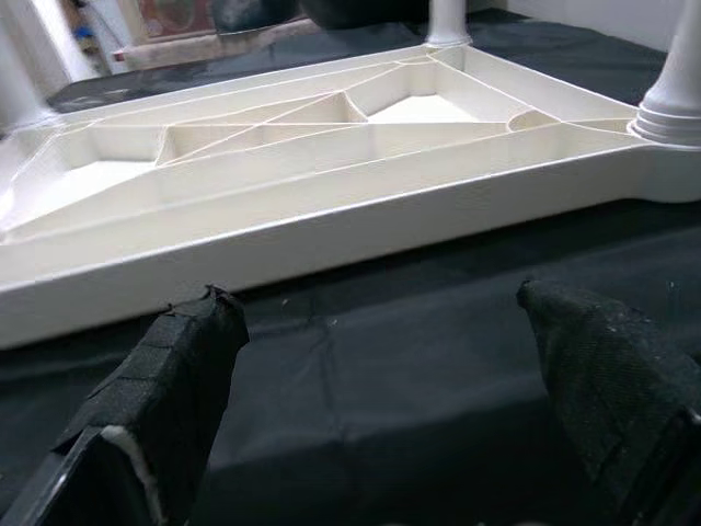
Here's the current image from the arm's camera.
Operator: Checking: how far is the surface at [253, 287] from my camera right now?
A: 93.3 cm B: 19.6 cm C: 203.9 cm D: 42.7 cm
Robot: B
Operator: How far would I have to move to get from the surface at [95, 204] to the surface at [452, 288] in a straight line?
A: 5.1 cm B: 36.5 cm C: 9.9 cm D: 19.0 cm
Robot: D
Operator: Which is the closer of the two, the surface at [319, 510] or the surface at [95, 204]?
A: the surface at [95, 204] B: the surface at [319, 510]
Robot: B
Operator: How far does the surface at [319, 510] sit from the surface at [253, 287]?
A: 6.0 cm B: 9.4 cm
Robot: B
